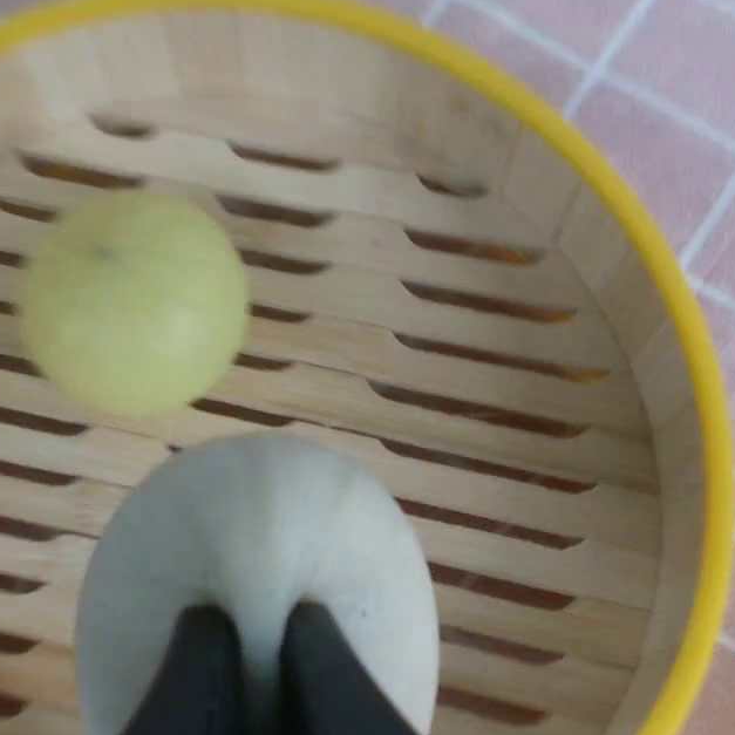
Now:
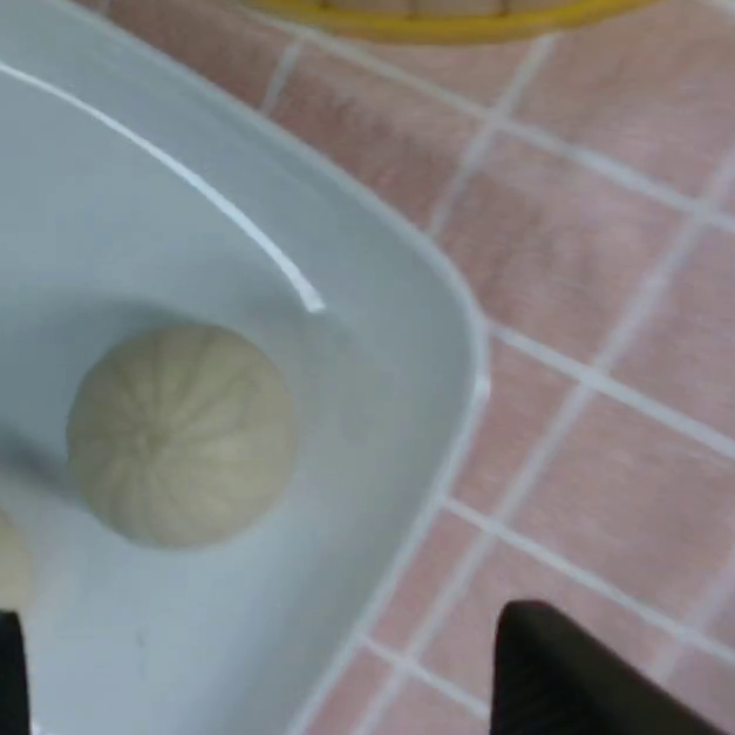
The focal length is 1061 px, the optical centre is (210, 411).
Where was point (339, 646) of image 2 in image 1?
out of view
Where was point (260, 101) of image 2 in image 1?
out of view
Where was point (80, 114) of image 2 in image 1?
out of view
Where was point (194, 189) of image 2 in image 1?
out of view
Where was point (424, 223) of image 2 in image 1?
out of view
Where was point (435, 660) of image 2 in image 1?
out of view
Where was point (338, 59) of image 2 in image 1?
out of view
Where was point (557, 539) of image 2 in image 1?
out of view
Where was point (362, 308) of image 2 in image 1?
out of view
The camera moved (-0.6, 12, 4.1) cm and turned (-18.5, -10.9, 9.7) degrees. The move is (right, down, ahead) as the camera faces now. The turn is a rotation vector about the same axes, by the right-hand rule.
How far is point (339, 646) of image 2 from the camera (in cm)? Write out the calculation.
Match in image 1: out of view, so can't triangulate
Depth by eye ≈ 24.1 cm
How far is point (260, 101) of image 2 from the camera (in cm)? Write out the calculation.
Match in image 1: out of view, so can't triangulate
Depth by eye ≈ 25.2 cm
